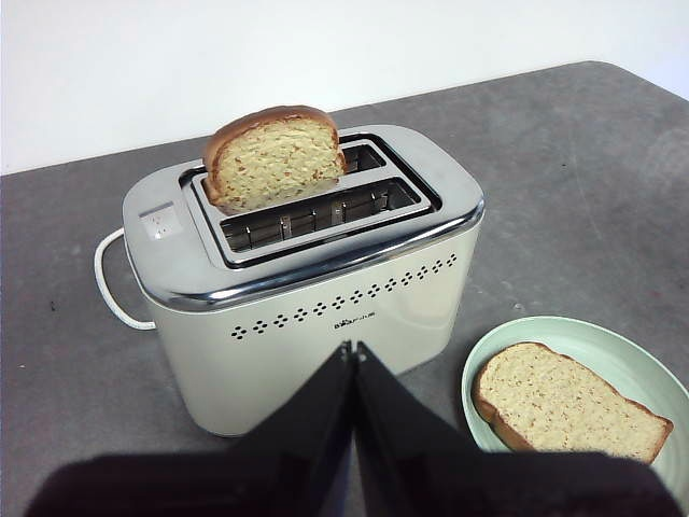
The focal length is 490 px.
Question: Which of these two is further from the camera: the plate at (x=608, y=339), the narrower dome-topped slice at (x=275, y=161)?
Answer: plate

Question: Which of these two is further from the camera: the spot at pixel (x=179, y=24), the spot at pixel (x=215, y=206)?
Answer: spot at pixel (x=179, y=24)

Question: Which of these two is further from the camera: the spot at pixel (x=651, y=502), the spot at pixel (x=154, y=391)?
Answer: spot at pixel (x=154, y=391)

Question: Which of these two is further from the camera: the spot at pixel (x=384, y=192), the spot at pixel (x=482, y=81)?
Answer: spot at pixel (x=482, y=81)

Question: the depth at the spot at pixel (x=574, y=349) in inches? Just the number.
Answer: 18.5

